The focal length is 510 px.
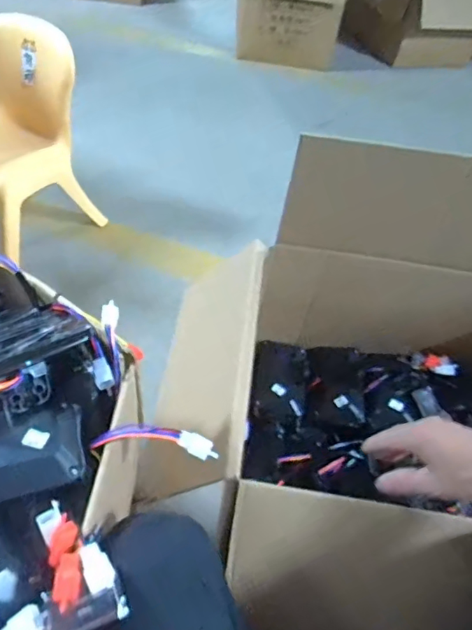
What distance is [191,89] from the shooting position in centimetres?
180.3

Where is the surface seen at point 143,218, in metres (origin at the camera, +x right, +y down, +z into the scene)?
(-0.401, -0.418, 2.157)

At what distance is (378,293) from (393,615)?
1.868 feet

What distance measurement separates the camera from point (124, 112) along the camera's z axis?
197.9cm

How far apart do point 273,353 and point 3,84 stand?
36.15 inches

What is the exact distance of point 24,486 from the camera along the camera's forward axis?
0.44 m

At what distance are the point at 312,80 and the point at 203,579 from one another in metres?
1.69

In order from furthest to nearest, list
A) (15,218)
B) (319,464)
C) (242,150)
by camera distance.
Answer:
(242,150) > (15,218) > (319,464)

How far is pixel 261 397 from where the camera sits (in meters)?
0.96

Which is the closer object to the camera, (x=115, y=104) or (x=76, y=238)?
(x=76, y=238)

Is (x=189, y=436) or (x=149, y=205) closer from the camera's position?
(x=189, y=436)

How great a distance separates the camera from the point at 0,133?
3.724ft

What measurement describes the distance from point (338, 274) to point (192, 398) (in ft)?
1.47

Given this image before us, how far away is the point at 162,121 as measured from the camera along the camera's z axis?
1.92 meters

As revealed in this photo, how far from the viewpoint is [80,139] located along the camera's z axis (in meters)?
2.10

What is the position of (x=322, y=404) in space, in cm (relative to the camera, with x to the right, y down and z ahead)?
(14.8, 15.3, 91.9)

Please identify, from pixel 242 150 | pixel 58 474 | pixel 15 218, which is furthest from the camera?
pixel 242 150

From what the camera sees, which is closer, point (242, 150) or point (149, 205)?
point (242, 150)

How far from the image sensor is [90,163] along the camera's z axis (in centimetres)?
213.9

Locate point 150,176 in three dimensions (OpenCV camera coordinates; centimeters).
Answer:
(-35.7, -57.7, 206.5)

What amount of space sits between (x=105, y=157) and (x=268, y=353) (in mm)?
1479

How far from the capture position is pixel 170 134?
193.5cm

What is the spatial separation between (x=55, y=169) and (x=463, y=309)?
919 mm
